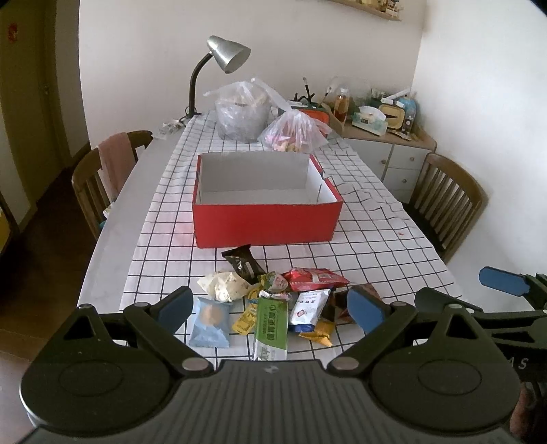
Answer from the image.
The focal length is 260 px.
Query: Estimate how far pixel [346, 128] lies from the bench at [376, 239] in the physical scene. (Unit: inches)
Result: 29.7
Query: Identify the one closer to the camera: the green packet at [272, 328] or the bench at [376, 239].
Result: green packet
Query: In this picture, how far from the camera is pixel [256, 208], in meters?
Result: 0.441
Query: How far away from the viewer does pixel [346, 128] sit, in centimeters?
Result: 111.7
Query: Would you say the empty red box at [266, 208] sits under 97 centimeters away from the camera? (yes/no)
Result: Yes.
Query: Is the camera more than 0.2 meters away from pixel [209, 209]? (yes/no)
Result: Yes.
